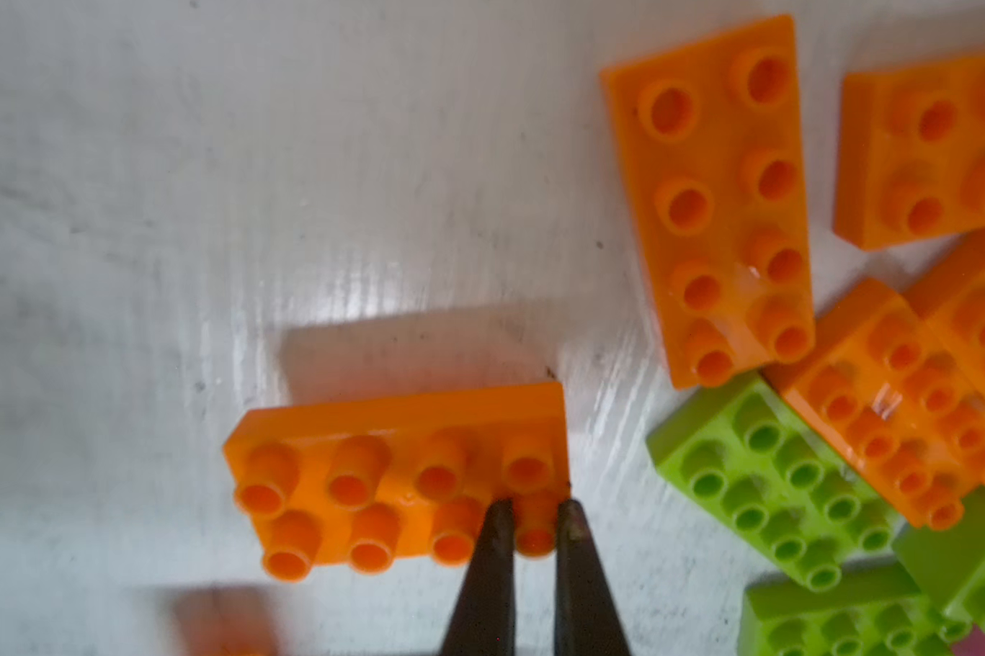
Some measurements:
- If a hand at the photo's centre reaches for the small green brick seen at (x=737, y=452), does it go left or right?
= right
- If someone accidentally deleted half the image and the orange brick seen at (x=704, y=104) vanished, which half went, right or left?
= right
